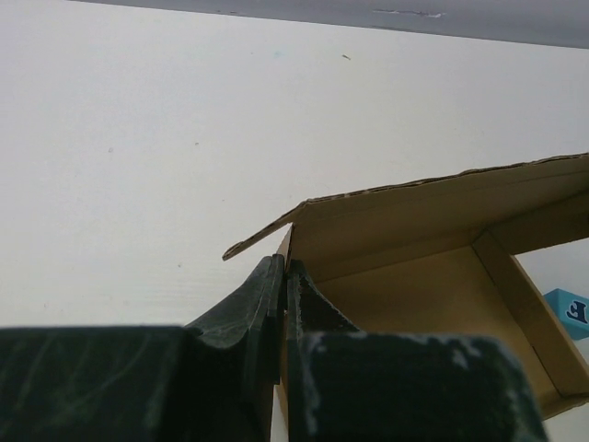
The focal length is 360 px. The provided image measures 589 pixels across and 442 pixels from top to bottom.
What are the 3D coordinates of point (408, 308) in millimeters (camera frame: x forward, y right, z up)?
(272, 83, -64)

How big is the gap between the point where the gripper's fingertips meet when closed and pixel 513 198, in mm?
138

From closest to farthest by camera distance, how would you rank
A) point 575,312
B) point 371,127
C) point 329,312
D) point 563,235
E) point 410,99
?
1. point 329,312
2. point 563,235
3. point 575,312
4. point 371,127
5. point 410,99

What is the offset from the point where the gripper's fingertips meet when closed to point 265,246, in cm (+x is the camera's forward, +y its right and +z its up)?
(14.2, -2.2, -0.1)

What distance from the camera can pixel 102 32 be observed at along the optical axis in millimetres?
416

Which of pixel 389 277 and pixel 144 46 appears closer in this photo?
pixel 389 277

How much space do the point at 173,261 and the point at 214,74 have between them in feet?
0.76

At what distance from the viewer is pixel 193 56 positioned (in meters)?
0.41

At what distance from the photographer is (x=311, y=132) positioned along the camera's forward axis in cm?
36.9

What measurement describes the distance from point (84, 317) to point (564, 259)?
397 millimetres

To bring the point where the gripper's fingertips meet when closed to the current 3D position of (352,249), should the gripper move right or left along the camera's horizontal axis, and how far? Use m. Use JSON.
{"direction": "right", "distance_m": 0.037}

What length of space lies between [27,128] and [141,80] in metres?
0.12

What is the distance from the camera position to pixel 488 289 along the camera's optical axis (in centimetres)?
28.7

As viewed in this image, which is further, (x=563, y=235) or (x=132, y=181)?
(x=132, y=181)

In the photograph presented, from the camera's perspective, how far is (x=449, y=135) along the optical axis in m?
0.39

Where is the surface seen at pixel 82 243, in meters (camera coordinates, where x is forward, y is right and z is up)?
(0.275, -0.166, -0.015)

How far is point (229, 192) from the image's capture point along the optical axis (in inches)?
12.47

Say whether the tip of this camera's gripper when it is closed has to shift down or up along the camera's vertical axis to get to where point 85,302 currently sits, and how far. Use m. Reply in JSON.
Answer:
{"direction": "down", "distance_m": 0.039}

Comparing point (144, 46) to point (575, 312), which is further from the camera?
point (144, 46)

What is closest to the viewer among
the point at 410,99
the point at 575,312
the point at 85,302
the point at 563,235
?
the point at 563,235

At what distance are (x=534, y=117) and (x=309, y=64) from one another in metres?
0.28

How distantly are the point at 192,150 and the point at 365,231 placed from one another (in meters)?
0.21

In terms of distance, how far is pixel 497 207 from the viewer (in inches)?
8.39

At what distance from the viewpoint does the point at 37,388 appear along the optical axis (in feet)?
0.10

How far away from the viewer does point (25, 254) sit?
0.869ft

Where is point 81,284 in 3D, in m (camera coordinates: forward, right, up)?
(0.258, -0.157, -0.044)
